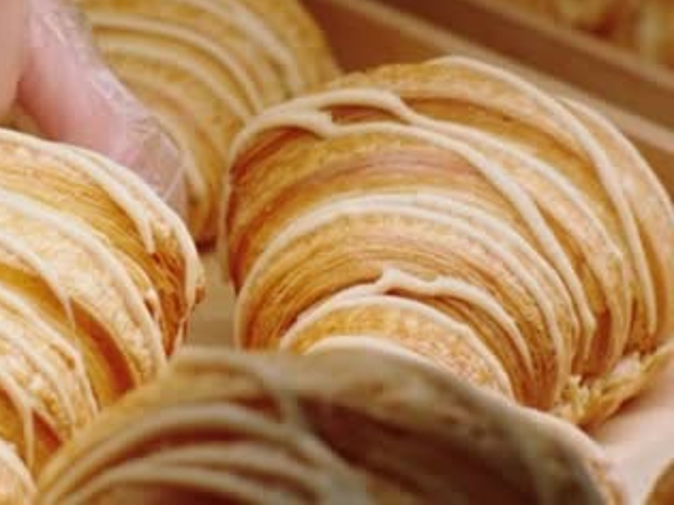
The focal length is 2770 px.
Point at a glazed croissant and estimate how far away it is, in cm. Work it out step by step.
Location: (454, 234)
Edges: (232, 174), (672, 294)
Apparent size = sqrt((672 - 232)^2 + (294 - 174)^2) = 456 px
True size: about 9.5 cm
Distance from the camera = focal length * true size / apparent size = 2770 * 9.5 / 456 = 57.7 cm
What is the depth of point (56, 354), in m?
0.515
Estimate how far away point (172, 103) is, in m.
0.676
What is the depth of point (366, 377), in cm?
43.3
